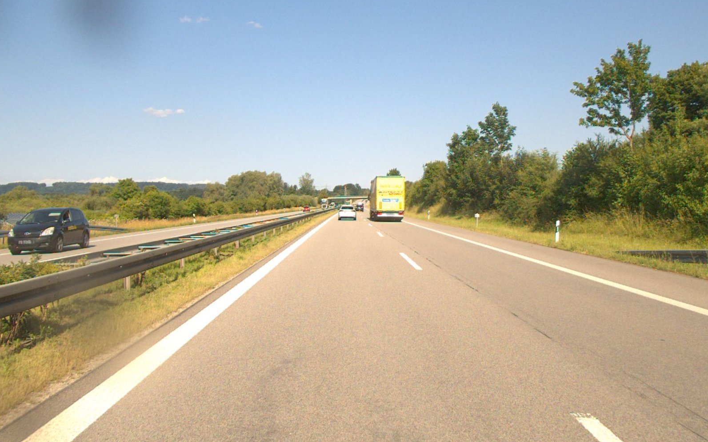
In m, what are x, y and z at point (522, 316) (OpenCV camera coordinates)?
(2.37, 1.29, 10.11)

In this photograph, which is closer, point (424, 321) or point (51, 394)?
point (51, 394)

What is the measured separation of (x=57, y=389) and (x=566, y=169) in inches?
1567

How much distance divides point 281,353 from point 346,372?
1067 millimetres

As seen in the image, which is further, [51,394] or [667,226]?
[667,226]

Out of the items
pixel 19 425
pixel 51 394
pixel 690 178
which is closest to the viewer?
pixel 19 425

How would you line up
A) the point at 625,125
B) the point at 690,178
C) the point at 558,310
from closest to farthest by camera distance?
1. the point at 558,310
2. the point at 690,178
3. the point at 625,125

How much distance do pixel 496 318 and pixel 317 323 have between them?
2.44m

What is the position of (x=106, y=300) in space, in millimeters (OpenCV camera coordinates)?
(-3773, 1153, 10993)

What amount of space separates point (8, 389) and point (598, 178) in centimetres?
3493

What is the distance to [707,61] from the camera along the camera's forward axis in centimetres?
6138

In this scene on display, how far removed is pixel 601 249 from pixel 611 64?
1403 cm

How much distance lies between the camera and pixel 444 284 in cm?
1398

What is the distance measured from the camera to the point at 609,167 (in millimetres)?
35472

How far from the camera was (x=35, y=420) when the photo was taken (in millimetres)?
5130

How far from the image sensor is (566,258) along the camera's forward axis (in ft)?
69.1

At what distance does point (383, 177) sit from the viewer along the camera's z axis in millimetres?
64600

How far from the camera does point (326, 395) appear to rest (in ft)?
18.9

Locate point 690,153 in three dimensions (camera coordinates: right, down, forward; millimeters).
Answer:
(12465, -2375, 26451)

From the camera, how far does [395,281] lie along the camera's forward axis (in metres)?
14.5

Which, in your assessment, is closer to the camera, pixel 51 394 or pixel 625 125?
pixel 51 394

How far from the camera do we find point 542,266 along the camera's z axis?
18336mm

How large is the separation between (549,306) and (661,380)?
4708 millimetres
